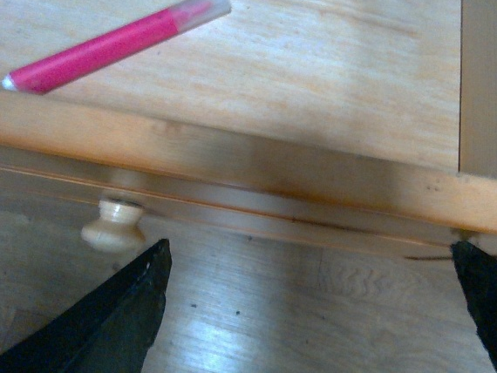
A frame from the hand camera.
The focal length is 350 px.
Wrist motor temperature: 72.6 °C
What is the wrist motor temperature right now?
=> The wrist motor temperature is 72.6 °C.
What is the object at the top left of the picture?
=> A pink marker or pen
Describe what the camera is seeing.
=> The view looks down at a light wooden surface with a thick rounded front edge, and a slim coloured item lies on top of it. Below the edge there is a small rounded knob and more wood. Two dark gripper fingers reach in from the lower corners.
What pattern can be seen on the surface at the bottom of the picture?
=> Wood grain
Is the knob at (114, 223) within a radius of 3.6 centimetres around the gripper fingertips? Write 1 for yes and 0 for no.
=> 0
